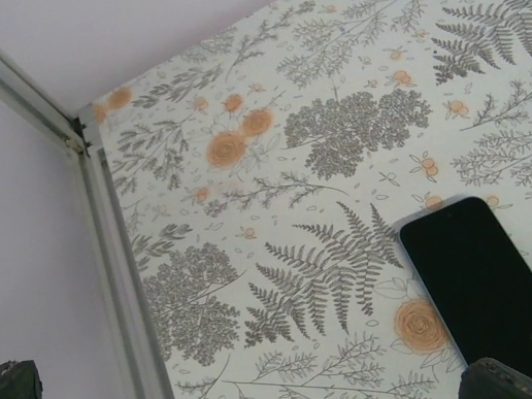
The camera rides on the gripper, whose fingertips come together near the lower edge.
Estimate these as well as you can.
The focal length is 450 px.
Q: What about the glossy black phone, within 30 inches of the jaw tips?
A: Yes.
